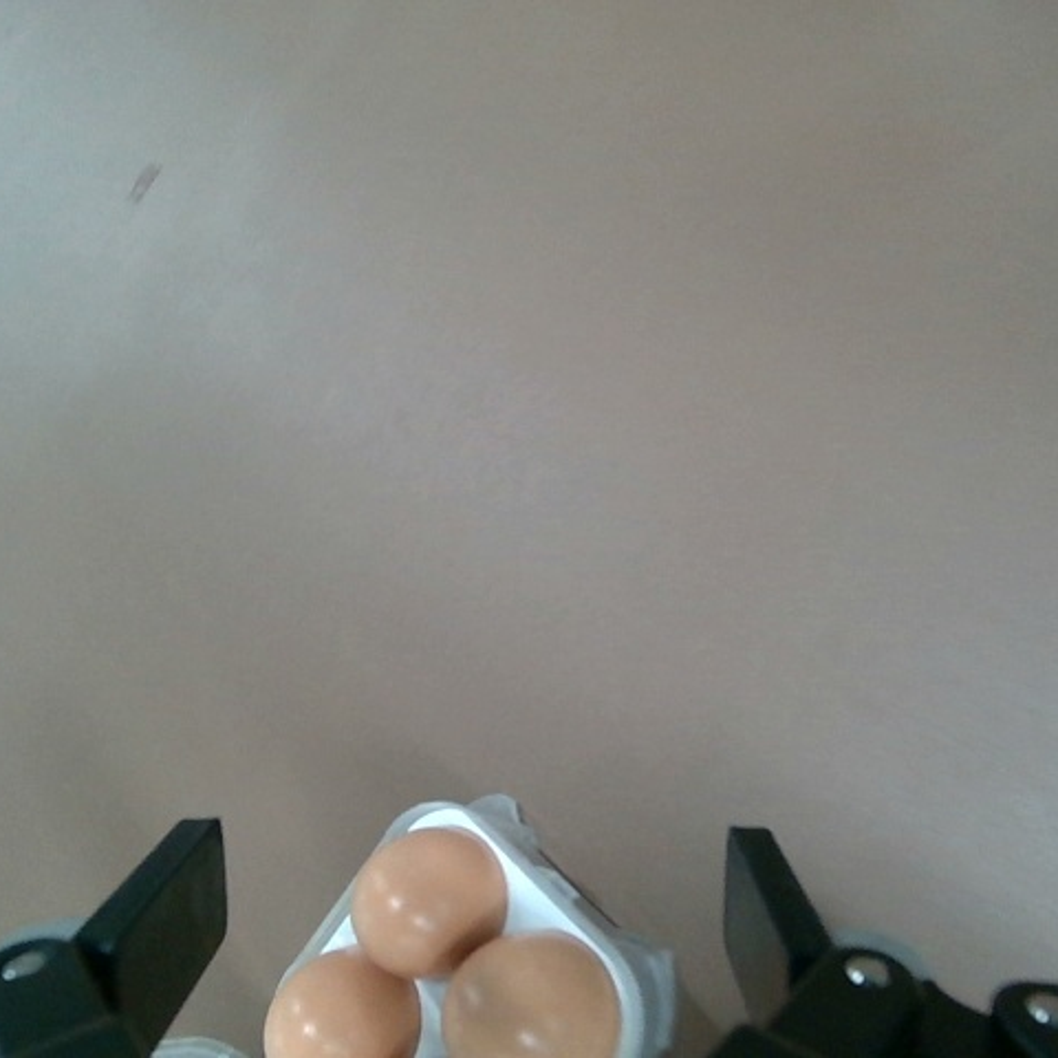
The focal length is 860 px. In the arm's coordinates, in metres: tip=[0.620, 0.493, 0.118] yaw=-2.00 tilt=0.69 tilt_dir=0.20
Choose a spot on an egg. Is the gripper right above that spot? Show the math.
Egg: at (428, 893)
Going straight down, the gripper lands at: (676, 866)
Gap right in the picture ~ -0.057 m
Gap up in the picture ~ -0.007 m
Picture right, in the arm's axes = (cos(yaw), sin(yaw)) = (cos(-2.00), sin(-2.00)) = (-0.416, -0.909)
Picture up, in the arm's axes = (-sin(yaw), cos(yaw)) = (0.909, -0.416)
Move = gap right * picture right + gap up * picture up = -0.057 * (-0.416, -0.909) + (-0.007) * (0.909, -0.416) = (0.017, 0.055) m
Target = tip + move = (0.620, 0.493) + (0.017, 0.055) = (0.637, 0.548) m
Distance to move = sqrt(0.017**2 + 0.055**2) = 0.058 m
Lined up (within 0.02 m)? 0.058 >= 0.02, so no
